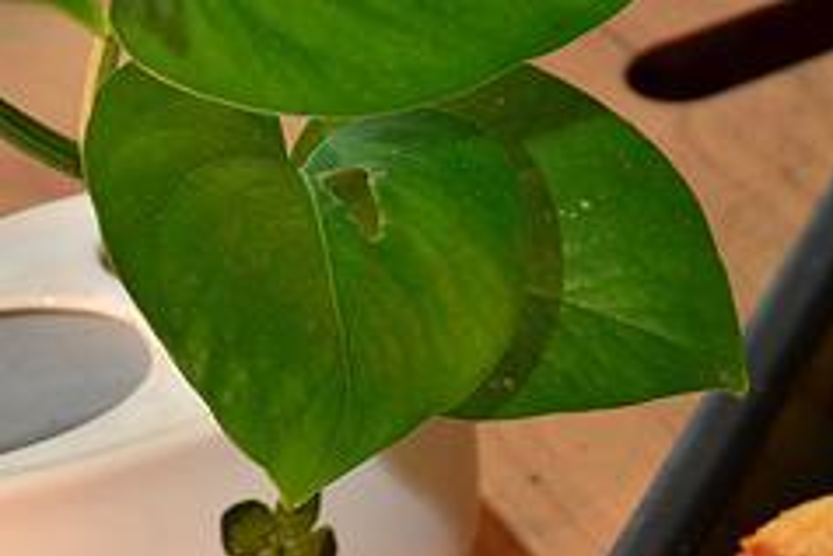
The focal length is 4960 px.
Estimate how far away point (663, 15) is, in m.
1.08
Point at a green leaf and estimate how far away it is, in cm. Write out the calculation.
Location: (309, 267)
Edges: (85, 159), (498, 354)
Size in the image = √((498 - 85)² + (354 - 159)²) = 457 px
Physical size ≈ 6.7 cm
Distance = focal length · physical size / size in the image = 4960 · 6.7 / 457 = 72.7 cm
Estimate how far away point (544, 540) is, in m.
0.92
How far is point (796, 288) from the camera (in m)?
0.89
